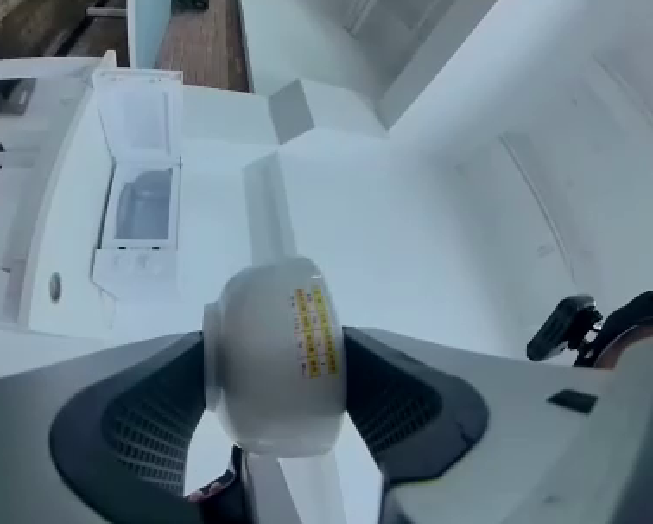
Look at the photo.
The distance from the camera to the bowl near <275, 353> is 10 centimeters.
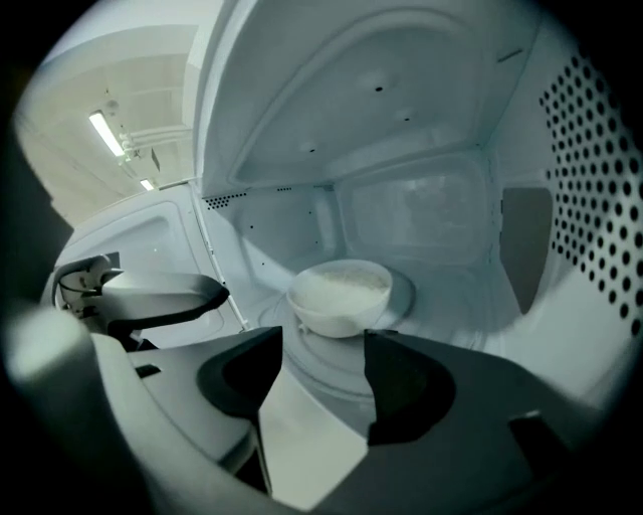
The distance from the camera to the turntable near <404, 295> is 18 centimeters.
